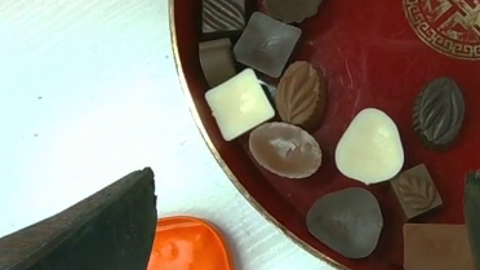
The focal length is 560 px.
the chocolate at <345, 222> breadth	3.2 cm
the chocolate at <345, 222> depth value	25.3 cm
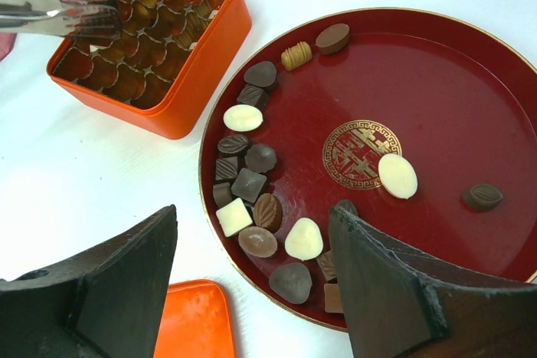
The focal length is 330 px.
the chocolate at <289, 281> depth value	26.5 cm
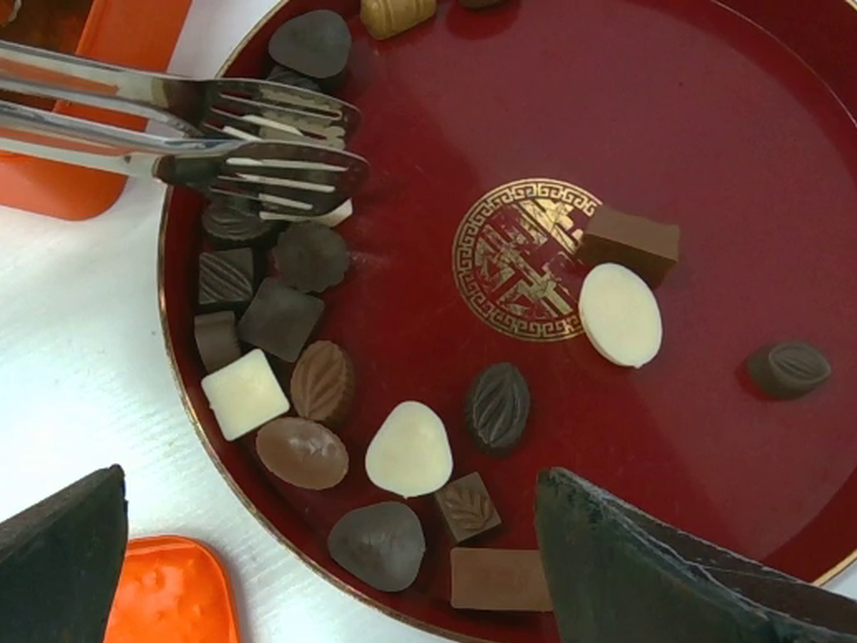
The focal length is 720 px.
the red plate depth value	29.5 cm
